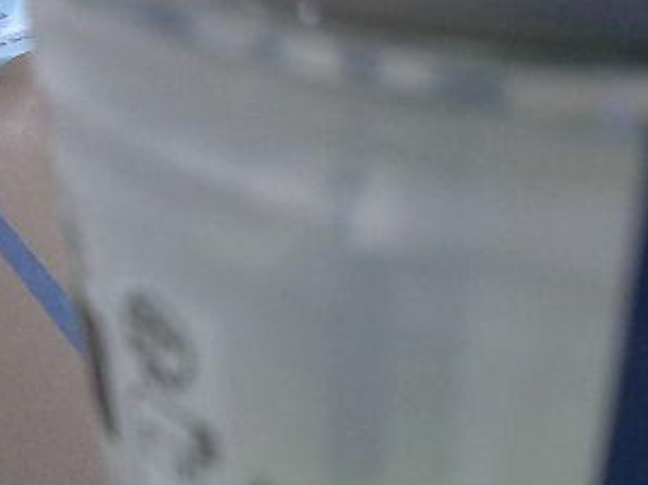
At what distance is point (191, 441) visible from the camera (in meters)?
0.13

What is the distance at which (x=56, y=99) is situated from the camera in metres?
0.14

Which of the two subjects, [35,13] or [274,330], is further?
[35,13]

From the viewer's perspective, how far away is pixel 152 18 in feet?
0.40

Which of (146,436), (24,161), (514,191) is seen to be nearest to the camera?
(514,191)

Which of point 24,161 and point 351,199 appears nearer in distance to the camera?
point 351,199

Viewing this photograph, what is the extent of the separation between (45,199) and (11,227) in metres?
0.02

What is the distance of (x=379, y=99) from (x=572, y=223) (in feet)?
0.08

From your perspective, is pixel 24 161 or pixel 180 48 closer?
pixel 180 48

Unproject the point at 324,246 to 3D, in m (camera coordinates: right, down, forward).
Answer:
(0.000, 0.000, 0.106)

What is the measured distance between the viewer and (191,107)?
0.382 ft

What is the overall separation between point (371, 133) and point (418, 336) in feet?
0.07

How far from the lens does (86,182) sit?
136 mm

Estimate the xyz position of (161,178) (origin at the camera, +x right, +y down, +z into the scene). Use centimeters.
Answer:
(-1.9, -0.8, 12.1)

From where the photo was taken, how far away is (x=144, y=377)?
5.26 inches

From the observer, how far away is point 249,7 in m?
0.11

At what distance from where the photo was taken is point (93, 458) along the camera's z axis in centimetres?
31.4

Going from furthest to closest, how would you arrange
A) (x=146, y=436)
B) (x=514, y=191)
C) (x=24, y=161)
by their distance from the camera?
1. (x=24, y=161)
2. (x=146, y=436)
3. (x=514, y=191)

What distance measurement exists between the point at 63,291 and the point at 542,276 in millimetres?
307

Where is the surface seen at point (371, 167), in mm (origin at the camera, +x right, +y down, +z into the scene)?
(5, -8, 103)

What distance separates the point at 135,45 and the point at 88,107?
1.4cm

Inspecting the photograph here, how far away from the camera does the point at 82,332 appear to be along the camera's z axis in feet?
1.18

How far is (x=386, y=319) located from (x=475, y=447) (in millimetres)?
18
